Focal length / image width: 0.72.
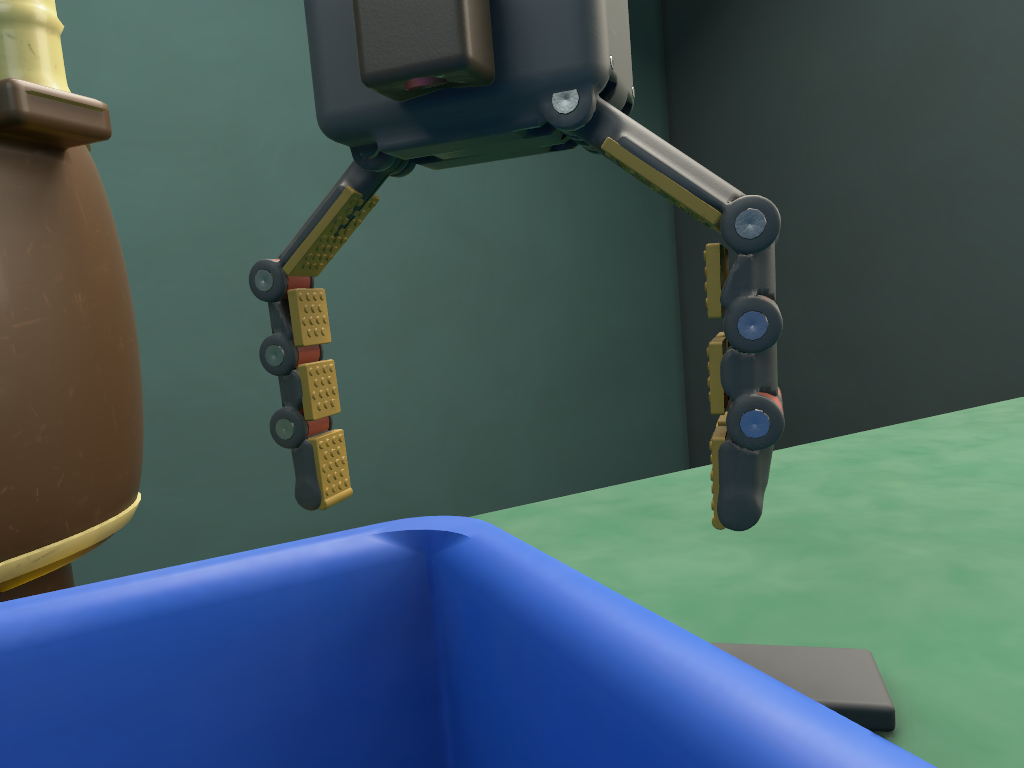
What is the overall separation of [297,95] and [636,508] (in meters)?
2.19

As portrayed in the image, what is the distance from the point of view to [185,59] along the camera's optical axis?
211.9 cm

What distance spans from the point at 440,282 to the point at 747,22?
1.33 meters

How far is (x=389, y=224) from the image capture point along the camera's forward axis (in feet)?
7.89

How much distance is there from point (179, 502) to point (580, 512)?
2044mm

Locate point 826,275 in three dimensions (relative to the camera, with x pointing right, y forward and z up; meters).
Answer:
(0.971, 2.291, 0.335)

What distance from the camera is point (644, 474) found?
291.0cm

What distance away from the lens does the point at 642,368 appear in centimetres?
287.7

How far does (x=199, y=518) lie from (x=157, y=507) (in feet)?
0.39

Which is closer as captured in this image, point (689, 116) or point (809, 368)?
point (809, 368)

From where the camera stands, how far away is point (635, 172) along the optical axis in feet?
0.66

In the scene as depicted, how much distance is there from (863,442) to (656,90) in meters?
2.58

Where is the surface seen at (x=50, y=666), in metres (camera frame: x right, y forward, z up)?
(-0.054, 0.087, -0.033)

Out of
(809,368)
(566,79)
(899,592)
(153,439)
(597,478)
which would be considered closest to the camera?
(566,79)

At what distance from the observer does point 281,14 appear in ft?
7.30

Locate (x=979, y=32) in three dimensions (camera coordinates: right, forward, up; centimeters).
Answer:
(113.5, 180.2, 85.3)

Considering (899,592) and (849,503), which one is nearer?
(899,592)

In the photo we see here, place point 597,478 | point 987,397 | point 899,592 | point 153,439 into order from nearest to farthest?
point 899,592
point 987,397
point 153,439
point 597,478

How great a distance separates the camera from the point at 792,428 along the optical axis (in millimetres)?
2491

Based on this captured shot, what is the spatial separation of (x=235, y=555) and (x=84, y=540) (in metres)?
0.57

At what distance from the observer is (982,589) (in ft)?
0.92

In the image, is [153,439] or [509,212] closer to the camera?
[153,439]

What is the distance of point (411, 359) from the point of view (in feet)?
8.09
